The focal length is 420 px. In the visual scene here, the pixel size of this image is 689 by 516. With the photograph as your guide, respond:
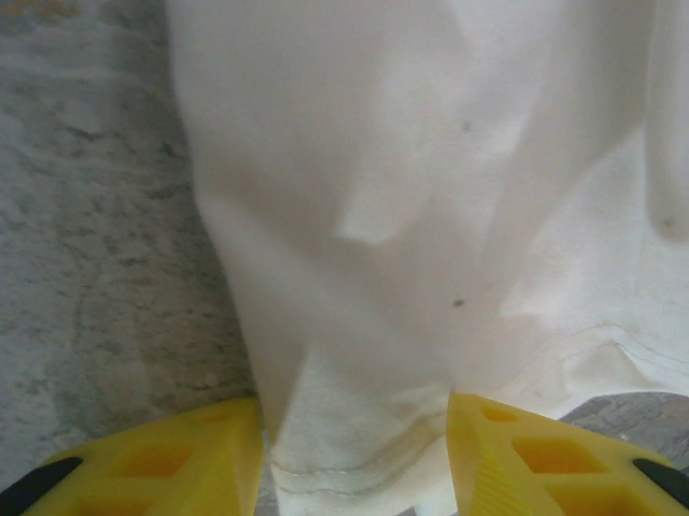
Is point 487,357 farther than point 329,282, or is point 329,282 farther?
point 487,357

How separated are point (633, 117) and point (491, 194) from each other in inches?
1.52

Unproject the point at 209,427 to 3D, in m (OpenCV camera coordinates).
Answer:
(-0.025, 0.030, 0.074)

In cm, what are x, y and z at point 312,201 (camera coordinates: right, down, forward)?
(-0.6, -1.0, 7.3)

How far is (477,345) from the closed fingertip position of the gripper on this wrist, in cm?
3.4

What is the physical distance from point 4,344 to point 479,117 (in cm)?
9.2

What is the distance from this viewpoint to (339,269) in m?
0.079

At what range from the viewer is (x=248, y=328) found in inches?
3.15

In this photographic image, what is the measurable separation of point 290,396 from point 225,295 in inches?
0.94

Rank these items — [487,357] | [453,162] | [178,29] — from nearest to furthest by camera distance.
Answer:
[178,29]
[453,162]
[487,357]

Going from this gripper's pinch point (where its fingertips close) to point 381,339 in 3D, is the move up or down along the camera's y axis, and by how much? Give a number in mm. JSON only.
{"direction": "up", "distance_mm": 18}

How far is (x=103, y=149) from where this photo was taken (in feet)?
0.208

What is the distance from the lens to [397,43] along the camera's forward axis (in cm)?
7.0

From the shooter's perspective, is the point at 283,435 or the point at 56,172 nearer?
the point at 56,172

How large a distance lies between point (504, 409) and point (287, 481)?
48 mm

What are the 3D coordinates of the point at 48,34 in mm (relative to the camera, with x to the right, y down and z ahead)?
(-40, -30, 56)

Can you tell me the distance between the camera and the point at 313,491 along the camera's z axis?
91 mm

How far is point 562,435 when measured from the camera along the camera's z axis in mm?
70

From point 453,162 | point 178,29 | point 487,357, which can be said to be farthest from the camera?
point 487,357

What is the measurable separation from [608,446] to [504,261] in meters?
0.042

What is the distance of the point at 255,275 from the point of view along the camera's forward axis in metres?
0.074

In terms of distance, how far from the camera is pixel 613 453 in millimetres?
64

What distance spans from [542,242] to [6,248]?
0.338 ft

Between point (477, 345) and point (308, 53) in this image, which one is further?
point (477, 345)

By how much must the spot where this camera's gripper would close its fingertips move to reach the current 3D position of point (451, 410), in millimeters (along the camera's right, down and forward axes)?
(20, -3, -4)

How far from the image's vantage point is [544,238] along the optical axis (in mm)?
98

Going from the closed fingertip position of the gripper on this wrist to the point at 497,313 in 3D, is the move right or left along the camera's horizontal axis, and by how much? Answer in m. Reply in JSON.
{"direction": "right", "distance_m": 0.034}
